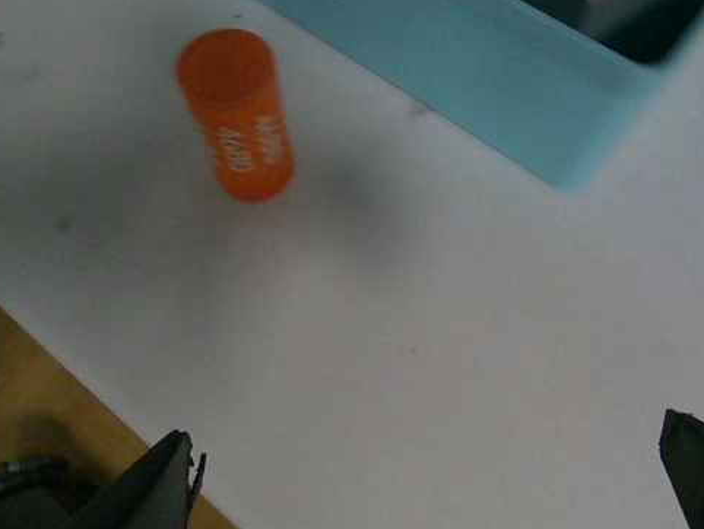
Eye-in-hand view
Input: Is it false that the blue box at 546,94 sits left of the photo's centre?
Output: Yes.
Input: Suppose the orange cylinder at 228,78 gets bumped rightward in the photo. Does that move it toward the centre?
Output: Yes.
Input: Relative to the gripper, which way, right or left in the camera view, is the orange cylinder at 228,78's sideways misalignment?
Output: Left.
